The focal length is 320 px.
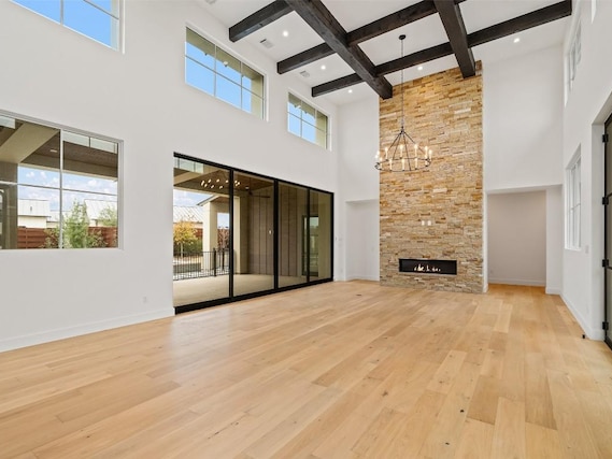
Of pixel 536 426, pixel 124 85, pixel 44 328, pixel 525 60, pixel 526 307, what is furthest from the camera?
pixel 525 60

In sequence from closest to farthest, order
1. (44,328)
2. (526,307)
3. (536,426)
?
(536,426) < (44,328) < (526,307)

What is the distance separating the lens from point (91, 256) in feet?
13.6

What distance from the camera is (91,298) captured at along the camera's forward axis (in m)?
4.12

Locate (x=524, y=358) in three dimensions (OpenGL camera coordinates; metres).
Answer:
(2.23, -1.32, -3.34)

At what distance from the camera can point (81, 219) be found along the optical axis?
4178 millimetres

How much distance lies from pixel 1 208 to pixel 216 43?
175 inches

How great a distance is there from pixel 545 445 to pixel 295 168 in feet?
22.6

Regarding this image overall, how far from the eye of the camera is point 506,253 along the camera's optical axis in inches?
356

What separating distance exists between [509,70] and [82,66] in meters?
8.23

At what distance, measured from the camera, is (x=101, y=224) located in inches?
171

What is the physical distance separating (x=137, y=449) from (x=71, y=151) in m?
3.81

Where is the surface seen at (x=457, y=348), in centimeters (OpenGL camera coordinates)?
(168, -132, -361)

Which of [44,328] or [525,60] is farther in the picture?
[525,60]

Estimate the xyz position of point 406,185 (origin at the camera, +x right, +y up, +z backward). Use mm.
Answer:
(2571, 1136, -8345)

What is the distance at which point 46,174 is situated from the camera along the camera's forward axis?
3.88 metres

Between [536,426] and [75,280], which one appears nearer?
[536,426]

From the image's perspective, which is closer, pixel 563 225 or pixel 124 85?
pixel 124 85

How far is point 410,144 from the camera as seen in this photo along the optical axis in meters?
8.33

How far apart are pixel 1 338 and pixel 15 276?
65 centimetres

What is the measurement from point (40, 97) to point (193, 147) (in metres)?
2.13

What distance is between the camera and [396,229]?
8.44 metres

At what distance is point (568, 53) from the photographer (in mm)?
6191
